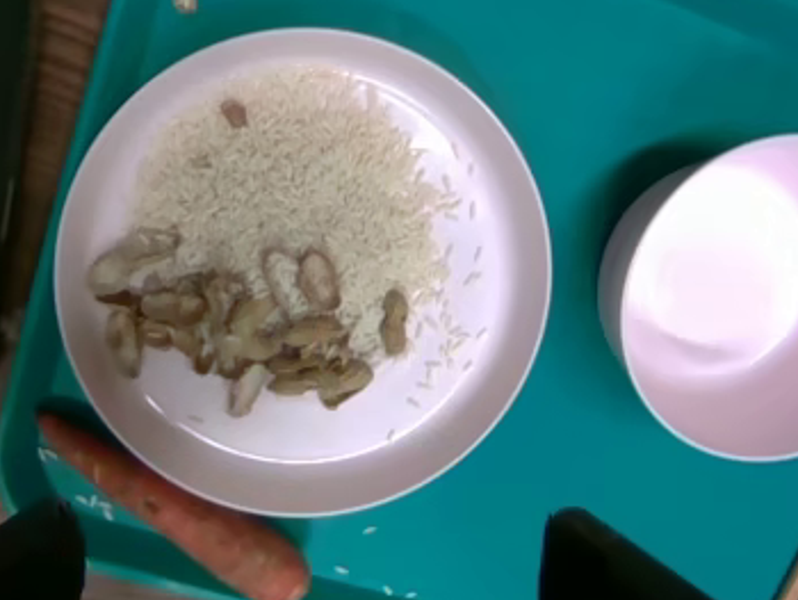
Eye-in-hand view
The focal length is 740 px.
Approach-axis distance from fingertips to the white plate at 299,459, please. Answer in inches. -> 6.8 inches
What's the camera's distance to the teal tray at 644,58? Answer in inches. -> 11.5 inches
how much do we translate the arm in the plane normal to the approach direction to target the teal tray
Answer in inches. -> right by 5.2 inches; up by 0.8 inches
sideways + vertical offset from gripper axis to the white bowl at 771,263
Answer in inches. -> right by 7.4 inches; down by 2.2 inches
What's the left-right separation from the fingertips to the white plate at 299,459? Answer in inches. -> left by 0.2 inches
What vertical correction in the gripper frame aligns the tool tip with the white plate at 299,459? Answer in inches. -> down by 5.2 inches
